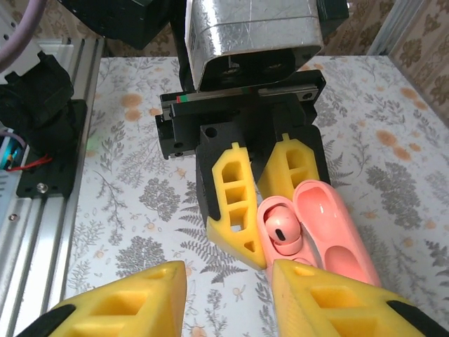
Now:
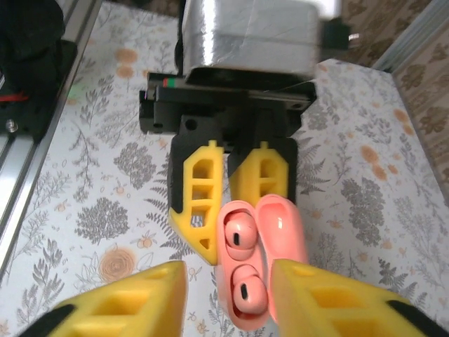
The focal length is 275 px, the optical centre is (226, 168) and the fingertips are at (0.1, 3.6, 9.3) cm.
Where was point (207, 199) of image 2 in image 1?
[242, 201]
